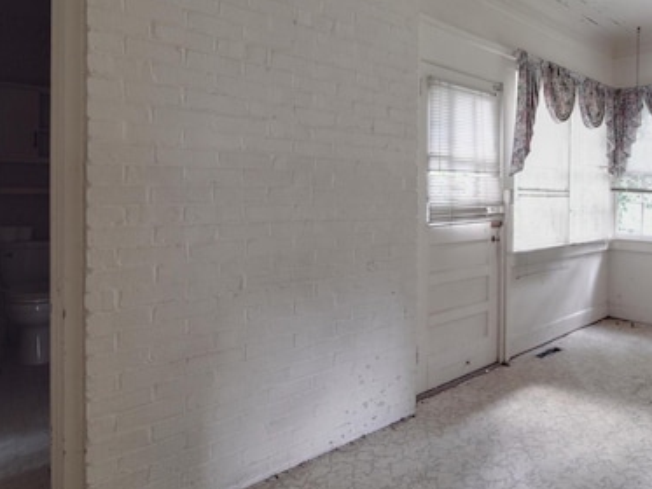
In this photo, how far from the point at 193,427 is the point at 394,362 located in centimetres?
109

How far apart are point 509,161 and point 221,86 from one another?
231 cm

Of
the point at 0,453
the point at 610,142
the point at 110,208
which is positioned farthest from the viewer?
the point at 610,142

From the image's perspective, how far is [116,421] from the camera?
1972 millimetres

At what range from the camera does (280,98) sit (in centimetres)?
217

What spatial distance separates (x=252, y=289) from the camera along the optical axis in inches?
86.6

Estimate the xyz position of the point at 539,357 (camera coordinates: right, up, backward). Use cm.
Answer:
(175, -91, -369)

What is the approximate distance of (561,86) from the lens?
3651 mm

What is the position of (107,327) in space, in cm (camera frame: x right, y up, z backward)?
(-75, -28, -191)

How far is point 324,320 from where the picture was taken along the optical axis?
7.97 feet

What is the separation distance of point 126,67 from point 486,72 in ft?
7.94

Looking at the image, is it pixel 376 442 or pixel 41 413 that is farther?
pixel 41 413

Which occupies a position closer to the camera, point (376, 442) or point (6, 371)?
point (376, 442)

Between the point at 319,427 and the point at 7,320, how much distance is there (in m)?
2.75

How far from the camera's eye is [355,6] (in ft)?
7.70

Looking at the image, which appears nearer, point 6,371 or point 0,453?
point 0,453

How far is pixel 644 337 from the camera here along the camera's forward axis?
398 centimetres

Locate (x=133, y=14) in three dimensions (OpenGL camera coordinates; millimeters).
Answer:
(-687, 858, -1821)

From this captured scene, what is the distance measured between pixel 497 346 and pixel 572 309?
1.20 metres

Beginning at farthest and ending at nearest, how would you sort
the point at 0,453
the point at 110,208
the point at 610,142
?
the point at 610,142 → the point at 0,453 → the point at 110,208

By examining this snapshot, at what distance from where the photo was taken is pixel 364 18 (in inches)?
93.9

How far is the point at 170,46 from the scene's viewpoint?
1.90 metres

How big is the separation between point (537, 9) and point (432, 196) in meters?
1.96
